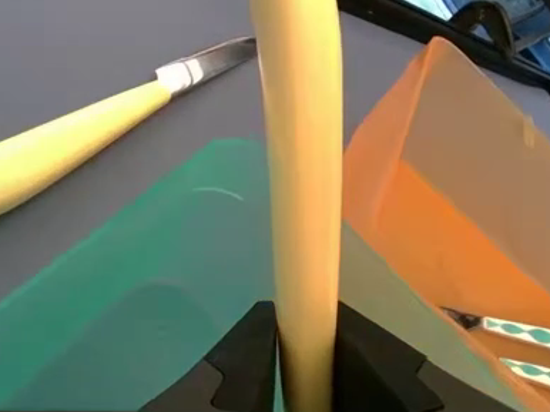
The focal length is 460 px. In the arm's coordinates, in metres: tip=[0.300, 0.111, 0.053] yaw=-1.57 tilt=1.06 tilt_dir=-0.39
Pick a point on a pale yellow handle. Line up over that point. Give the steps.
Pale yellow handle: pixel (302, 191)
Where the gripper would land: (175, 387)
Gap right in the image: about -0.022 m (measured parallel to the ground, though from here the point appears right of the landing spot)
Gap up in the image: about 0.008 m
Image right, in the arm's axes = (cos(yaw), sin(yaw)) = (cos(-1.57), sin(-1.57)) = (0.001, -1.000)
Image up, in the arm's axes = (-sin(yaw), cos(yaw)) = (1.000, 0.001)
Move = gap right * image right + gap up * image up = -0.022 * (0.001, -1.000) + 0.008 * (1.000, 0.001) = (0.008, 0.022) m
New position = tip + move = (0.300, 0.111) + (0.008, 0.022) = (0.308, 0.133) m
Distance to move = sqrt(0.008^2 + 0.022^2) = 0.023 m
Lined up before the move (within 0.02 m)? 0.023 >= 0.02, so no
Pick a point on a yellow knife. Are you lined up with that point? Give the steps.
Yellow knife: pixel (50, 134)
Where the gripper would land: (175, 387)
Gap right in the image: about -0.061 m
Gap up in the image: about 0.075 m
Image right, in the arm's axes = (cos(yaw), sin(yaw)) = (cos(-1.57), sin(-1.57)) = (0.001, -1.000)
Image up, in the arm's axes = (-sin(yaw), cos(yaw)) = (1.000, 0.001)
Move = gap right * image right + gap up * image up = -0.061 * (0.001, -1.000) + 0.075 * (1.000, 0.001) = (0.075, 0.061) m
New position = tip + move = (0.300, 0.111) + (0.075, 0.061) = (0.375, 0.172) m
Distance to move = sqrt(0.075^2 + 0.061^2) = 0.097 m
Lined up (within 0.02 m)? 0.097 >= 0.02, so no
